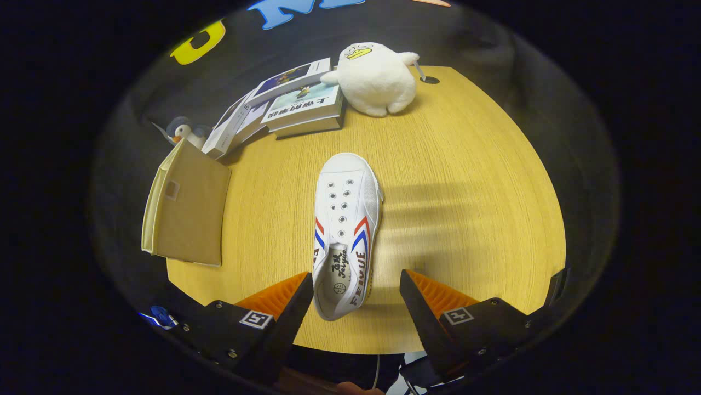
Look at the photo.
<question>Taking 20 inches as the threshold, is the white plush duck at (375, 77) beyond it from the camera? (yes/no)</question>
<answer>No</answer>
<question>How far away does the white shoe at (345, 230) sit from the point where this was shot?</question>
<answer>Estimated at 7.9 inches.</answer>
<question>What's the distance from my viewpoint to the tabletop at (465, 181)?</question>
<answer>About 9.3 inches.</answer>
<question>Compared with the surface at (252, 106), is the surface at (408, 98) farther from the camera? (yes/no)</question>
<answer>No</answer>
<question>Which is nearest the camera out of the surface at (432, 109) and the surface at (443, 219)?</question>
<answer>That's the surface at (443, 219).</answer>
